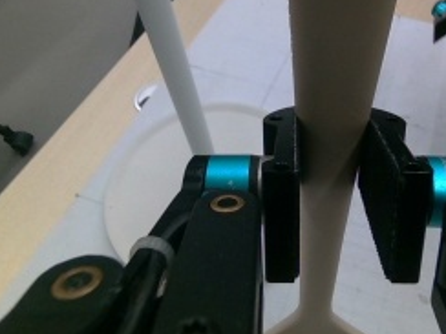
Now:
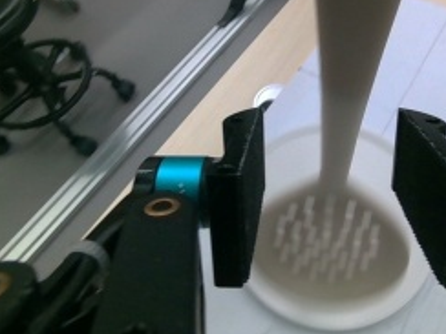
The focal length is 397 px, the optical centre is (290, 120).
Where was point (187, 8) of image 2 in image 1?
[85, 53]
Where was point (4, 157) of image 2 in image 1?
out of view
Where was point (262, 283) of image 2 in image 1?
hidden
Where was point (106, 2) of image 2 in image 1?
out of view
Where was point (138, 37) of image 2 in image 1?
[32, 87]
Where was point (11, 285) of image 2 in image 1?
on the gripper
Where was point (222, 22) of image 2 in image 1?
hidden
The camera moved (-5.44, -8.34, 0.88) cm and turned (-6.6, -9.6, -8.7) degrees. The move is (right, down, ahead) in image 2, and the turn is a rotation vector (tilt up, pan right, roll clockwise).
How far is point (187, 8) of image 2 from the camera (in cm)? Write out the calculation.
In image 1: (85, 53)
Lens distortion: small
With the camera's turn undone = (85, 53) rotated by (6.6, 9.6, 8.7) degrees = (173, -14)
Shift in y = -14 - 8 = -22 px
Pixels from centre = -14 - 120 = -134 px
Depth = (focal length * move down - pixels from centre * move ahead) / shift = (397 * (-8.34) - (-134) * 0.88) / (-22) = (-3310.98 - (-117.92)) / (-22) = -3193.06 / (-22) = 145.1 cm
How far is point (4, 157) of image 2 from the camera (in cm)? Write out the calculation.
In image 1: out of view, so can't triangulate
Estimated depth ~ 118.8 cm
